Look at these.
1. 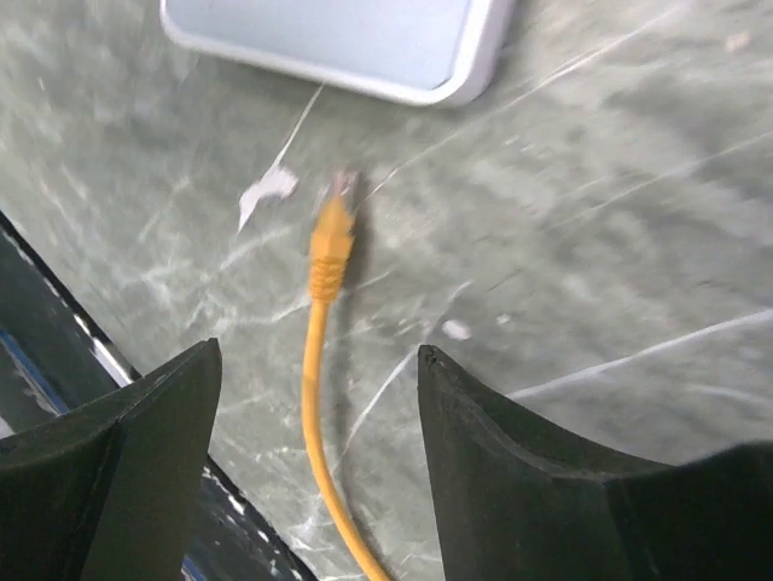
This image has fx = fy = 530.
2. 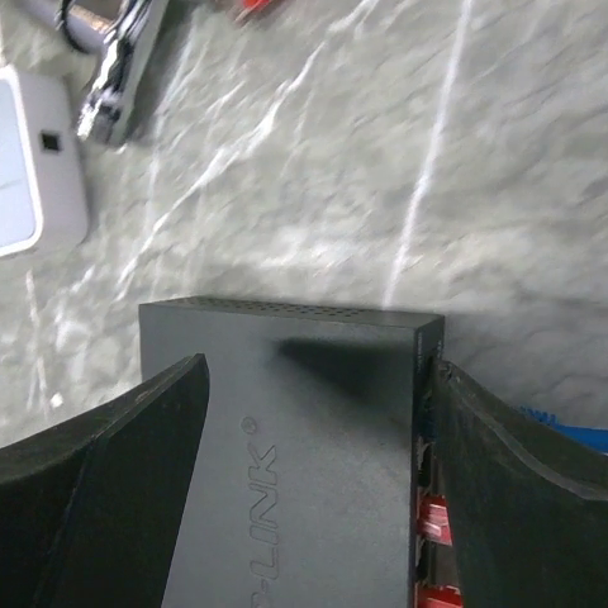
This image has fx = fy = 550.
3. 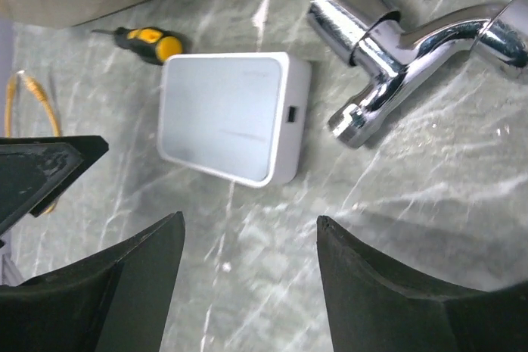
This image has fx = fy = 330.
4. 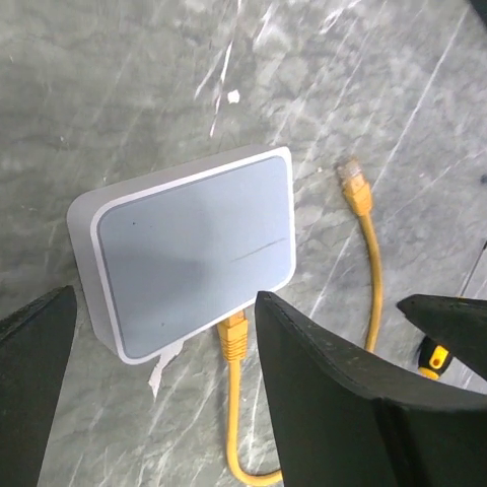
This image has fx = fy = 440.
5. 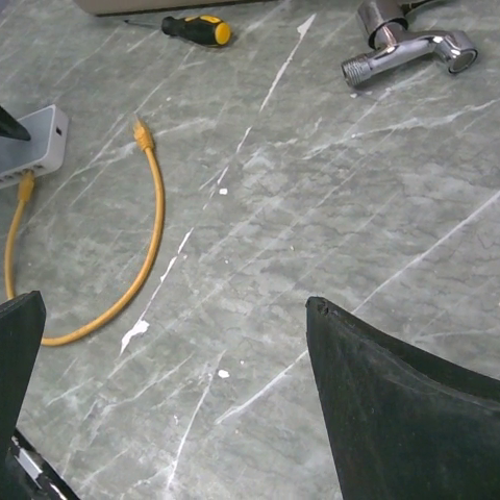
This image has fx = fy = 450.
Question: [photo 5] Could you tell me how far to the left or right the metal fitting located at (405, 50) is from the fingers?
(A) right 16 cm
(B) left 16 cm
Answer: A

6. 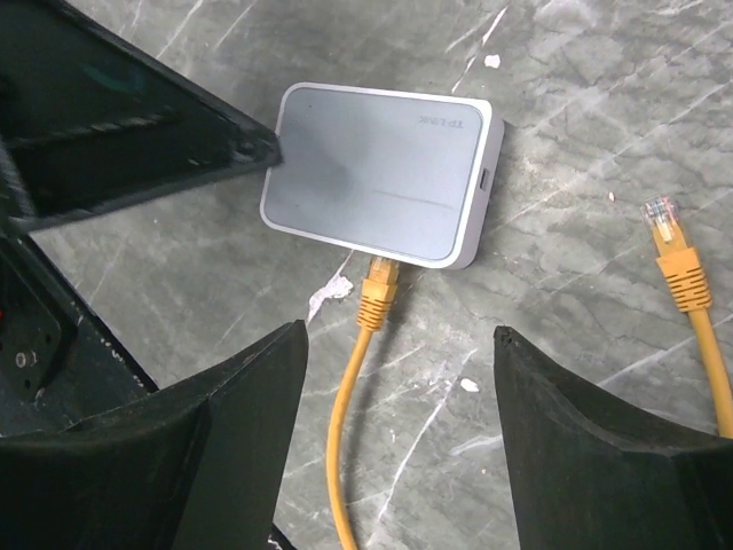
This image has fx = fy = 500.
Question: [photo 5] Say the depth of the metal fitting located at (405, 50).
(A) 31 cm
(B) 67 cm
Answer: A

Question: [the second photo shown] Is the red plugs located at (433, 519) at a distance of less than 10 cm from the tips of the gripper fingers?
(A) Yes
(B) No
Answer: A

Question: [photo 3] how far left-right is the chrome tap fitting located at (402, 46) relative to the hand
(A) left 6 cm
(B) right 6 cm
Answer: B

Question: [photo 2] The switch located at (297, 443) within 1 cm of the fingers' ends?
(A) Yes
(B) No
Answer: B

